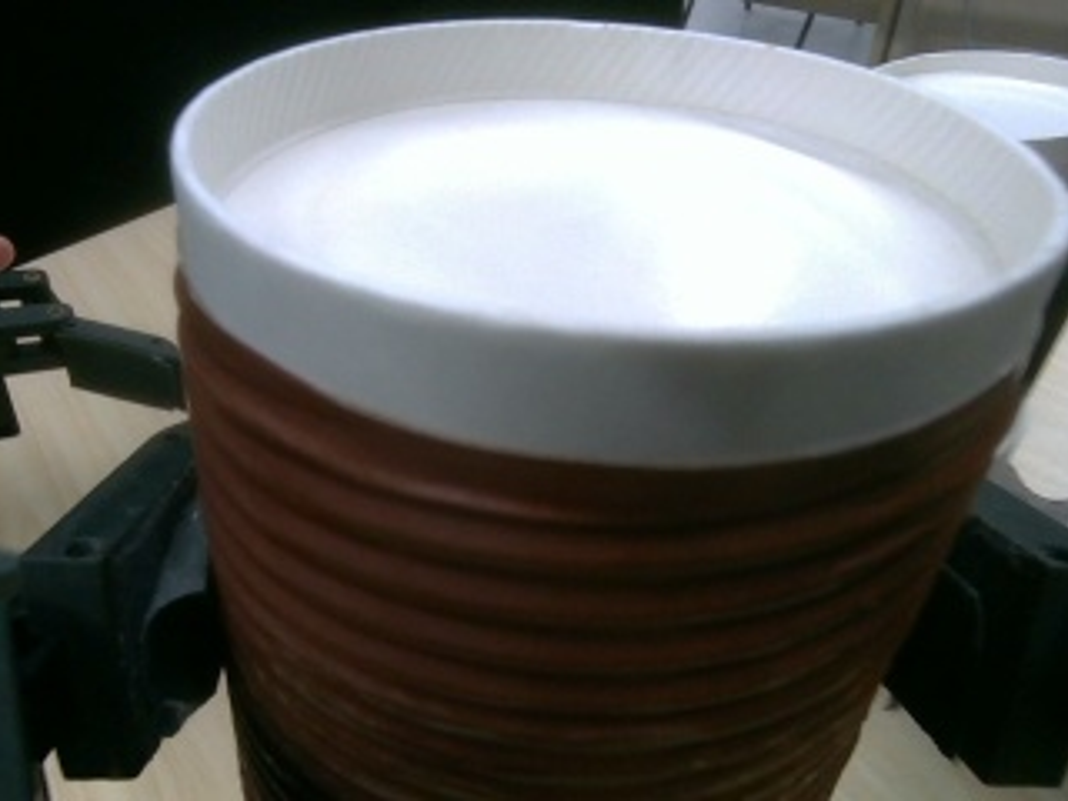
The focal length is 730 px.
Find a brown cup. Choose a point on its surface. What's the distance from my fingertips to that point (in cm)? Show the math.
Where the fingertips would meet: at (512, 456), depth ≈ 11.2 cm
Brown cup: at (582, 535), depth ≈ 4.6 cm
Forward = object depth − fingertip depth = 4.6 − 11.2 = -6.6 cm
Right of the fingertips ≈ -0.1 cm
Down from the fingertips ≈ 0.0 cm
Straight-line distance = √(forward² + right² + down²) = √((-6.6)² + (-0.1)² + 0.0²) = 6.6 cm
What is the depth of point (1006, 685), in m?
0.067
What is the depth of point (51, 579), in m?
0.064
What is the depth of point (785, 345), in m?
0.040
